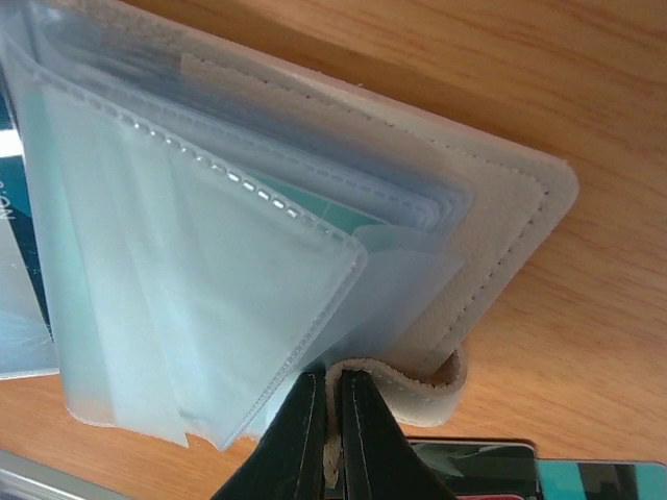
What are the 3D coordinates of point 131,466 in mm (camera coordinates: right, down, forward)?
(-96, 106, 196)

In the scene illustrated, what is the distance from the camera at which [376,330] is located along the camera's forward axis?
0.076m

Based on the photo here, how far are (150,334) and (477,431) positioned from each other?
86mm

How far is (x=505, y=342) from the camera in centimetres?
8.4

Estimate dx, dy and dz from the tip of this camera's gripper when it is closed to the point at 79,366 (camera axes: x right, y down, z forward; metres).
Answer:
(-0.061, -0.005, 0.003)

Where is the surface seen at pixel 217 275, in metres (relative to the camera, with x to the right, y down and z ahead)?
(-0.021, 0.005, 0.077)

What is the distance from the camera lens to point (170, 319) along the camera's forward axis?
0.087 metres

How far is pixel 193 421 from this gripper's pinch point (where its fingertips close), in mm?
41

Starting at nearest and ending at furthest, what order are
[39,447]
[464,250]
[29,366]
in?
[464,250]
[29,366]
[39,447]

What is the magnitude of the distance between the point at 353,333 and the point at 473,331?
26 millimetres

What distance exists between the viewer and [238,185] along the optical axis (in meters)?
0.065

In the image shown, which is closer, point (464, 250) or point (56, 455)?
point (464, 250)

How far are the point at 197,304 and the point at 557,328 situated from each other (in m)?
0.071

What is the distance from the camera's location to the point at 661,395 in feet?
0.273

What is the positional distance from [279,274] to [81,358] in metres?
0.060

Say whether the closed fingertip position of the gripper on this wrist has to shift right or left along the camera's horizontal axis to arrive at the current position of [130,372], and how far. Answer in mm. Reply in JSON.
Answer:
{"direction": "left", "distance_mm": 49}

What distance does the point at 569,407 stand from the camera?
92 mm

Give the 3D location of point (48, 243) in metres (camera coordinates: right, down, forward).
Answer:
(-0.055, -0.001, 0.078)

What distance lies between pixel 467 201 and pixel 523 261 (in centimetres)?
1.7

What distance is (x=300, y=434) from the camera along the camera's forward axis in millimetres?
64

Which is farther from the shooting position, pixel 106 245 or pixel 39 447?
pixel 39 447

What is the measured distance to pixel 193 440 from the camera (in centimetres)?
15.6

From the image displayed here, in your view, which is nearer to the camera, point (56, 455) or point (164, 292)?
point (164, 292)

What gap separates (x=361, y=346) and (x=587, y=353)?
45 millimetres

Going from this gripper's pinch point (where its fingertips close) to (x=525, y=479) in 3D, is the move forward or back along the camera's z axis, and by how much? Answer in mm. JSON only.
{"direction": "forward", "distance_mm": 19}

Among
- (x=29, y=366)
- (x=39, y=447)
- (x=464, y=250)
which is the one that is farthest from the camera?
(x=39, y=447)

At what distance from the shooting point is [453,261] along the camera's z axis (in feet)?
0.218
